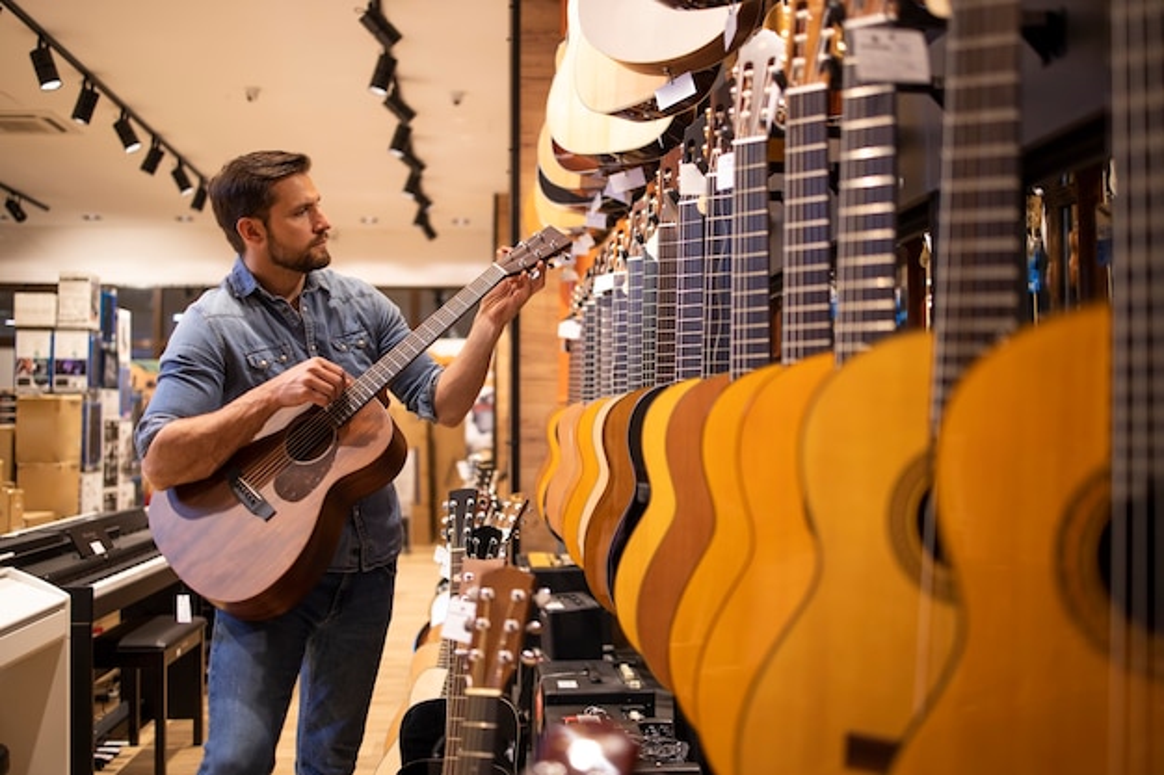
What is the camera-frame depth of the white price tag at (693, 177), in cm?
207.2
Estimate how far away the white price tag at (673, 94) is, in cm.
226.4
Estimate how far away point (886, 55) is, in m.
1.24
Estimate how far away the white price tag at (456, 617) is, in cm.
196.1
